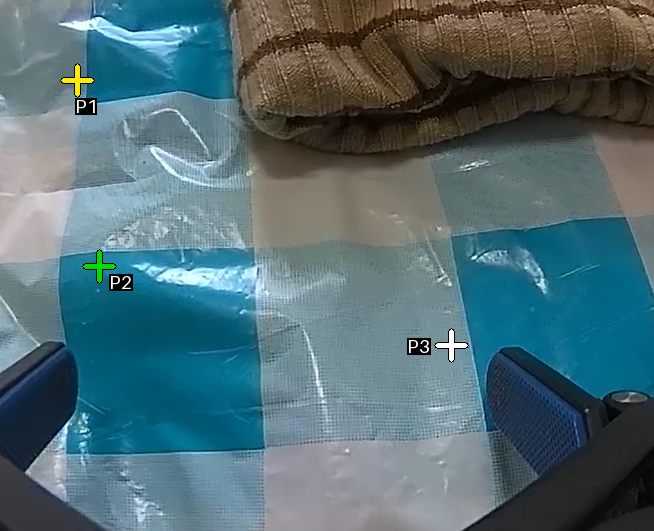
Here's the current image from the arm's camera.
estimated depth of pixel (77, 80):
21 cm.
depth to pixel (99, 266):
18 cm.
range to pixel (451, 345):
17 cm.
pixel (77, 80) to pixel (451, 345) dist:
15 cm.
